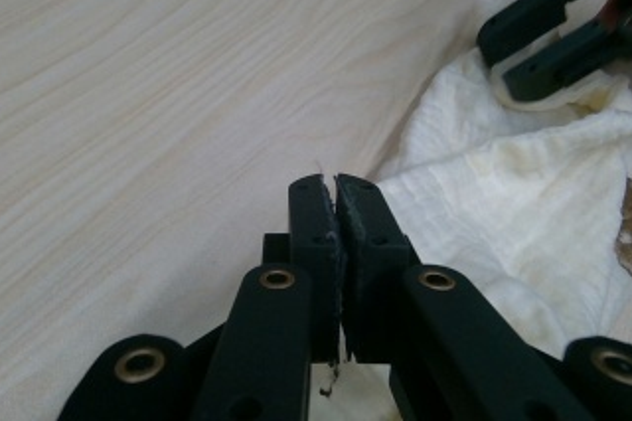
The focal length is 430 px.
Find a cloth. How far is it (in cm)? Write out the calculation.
Position in the image: (502, 182)
Edge pixels: (422, 95), (620, 240)
Size in the image = sqrt((620 - 422)**2 + (240 - 95)**2) = 245 px
Physical size ~ 10.7 cm
Depth = focal length * physical size / size in the image = 430 * 10.7 / 245 = 18.8 cm
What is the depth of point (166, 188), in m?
0.178
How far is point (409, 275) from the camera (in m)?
0.074
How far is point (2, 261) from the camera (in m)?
0.156
